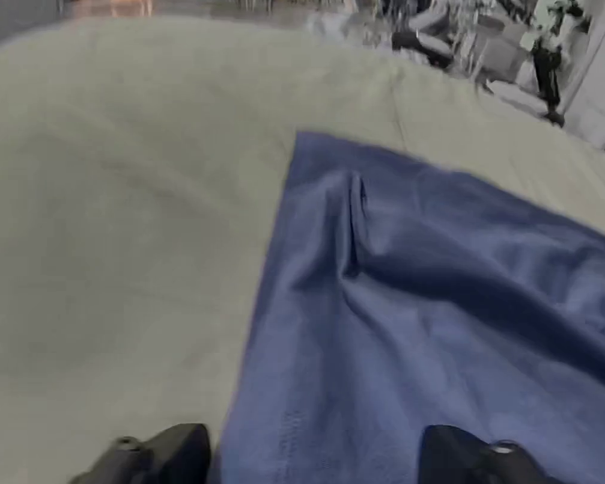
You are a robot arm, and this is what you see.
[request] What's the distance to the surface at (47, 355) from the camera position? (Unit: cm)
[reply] 10.3 centimeters
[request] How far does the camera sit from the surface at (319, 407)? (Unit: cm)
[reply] 11.6 centimeters
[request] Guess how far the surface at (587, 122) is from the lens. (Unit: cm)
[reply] 219.1 centimeters
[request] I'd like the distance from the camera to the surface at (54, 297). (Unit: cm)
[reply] 12.1 centimeters
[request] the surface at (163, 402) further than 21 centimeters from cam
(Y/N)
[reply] N
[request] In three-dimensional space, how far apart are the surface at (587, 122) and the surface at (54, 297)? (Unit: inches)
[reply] 137.0 inches
